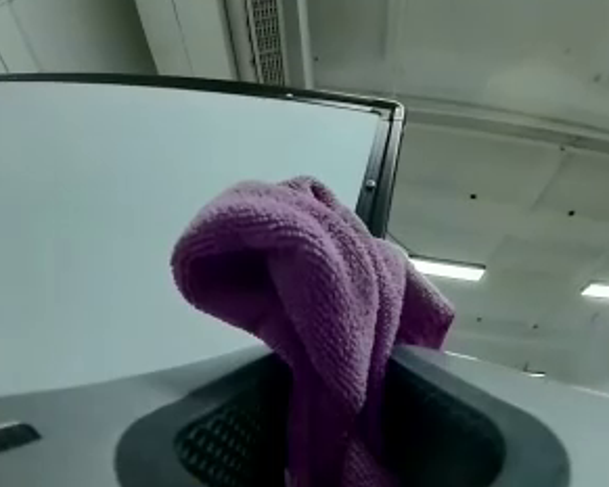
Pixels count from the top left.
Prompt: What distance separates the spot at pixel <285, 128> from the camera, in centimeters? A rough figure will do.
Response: 24

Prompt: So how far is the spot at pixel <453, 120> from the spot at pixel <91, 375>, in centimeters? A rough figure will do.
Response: 226

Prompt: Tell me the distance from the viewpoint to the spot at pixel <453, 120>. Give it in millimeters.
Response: 1892

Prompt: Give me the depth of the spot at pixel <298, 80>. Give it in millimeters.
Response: 1734

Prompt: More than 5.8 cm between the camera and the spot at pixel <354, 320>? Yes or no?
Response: yes

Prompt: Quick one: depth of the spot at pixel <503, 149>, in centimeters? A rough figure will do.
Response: 208

